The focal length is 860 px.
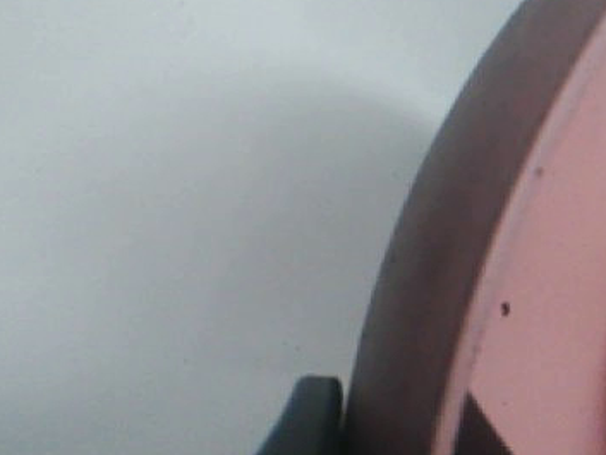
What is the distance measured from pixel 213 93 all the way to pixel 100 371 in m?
0.089

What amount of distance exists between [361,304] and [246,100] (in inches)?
3.48

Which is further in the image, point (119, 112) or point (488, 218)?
point (119, 112)

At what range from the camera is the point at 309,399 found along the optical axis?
0.109 metres

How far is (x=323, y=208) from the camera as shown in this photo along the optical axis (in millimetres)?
296

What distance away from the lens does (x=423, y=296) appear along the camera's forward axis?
0.091 meters

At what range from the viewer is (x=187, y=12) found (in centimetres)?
25.6

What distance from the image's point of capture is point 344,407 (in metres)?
0.105

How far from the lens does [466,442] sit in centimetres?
9.7

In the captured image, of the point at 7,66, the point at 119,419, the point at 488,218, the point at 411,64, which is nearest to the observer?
the point at 488,218

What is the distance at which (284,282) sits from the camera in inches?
11.43

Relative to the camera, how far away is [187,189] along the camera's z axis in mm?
265

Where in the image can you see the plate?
(582, 181)

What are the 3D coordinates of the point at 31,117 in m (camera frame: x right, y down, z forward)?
(-0.072, -0.029, 0.236)

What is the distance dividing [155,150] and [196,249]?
0.034 metres

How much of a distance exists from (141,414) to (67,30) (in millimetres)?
115

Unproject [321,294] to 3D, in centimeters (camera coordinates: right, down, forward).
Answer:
(0.7, 2.3, 30.1)

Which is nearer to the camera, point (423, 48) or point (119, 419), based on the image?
point (119, 419)
